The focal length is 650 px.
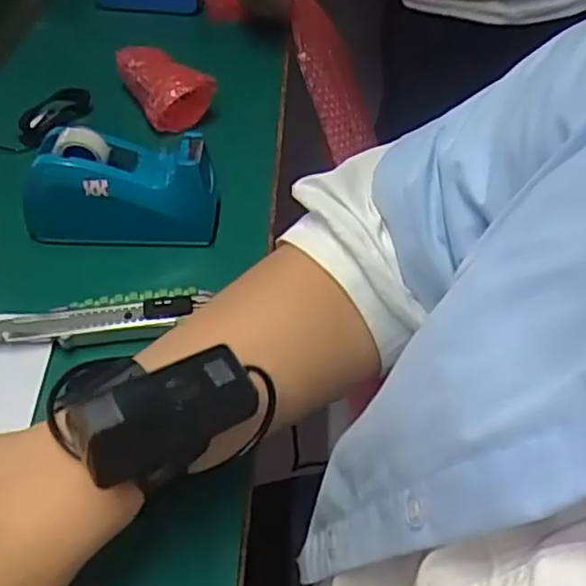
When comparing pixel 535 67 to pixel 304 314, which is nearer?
pixel 535 67

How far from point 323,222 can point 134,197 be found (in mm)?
183

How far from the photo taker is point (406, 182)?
0.33 m

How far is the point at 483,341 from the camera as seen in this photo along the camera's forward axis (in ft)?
0.72

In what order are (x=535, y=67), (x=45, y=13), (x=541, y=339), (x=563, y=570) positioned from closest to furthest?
(x=563, y=570) → (x=541, y=339) → (x=535, y=67) → (x=45, y=13)

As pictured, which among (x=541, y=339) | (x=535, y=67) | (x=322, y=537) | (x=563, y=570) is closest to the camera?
(x=563, y=570)

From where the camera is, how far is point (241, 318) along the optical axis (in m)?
0.33

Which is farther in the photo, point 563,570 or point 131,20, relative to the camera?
point 131,20

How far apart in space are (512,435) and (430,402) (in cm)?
3.9

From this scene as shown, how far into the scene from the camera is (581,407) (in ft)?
0.60

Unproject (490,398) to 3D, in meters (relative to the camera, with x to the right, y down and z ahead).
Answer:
(0.062, 0.033, 0.208)

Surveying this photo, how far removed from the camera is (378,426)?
0.867 feet

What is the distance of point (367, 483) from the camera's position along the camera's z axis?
26.8 cm

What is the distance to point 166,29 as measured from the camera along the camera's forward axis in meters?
0.79

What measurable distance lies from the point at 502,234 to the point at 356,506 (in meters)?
0.13

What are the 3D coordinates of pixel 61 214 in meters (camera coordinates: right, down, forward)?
(-0.172, -0.058, 0.476)

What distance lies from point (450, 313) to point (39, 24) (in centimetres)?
68.3

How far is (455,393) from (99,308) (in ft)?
0.93

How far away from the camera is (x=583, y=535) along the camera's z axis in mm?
184

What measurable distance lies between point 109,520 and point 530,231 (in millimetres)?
194

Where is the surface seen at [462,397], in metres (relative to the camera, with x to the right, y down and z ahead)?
(0.056, 0.035, 0.216)

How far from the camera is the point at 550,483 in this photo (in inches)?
7.09
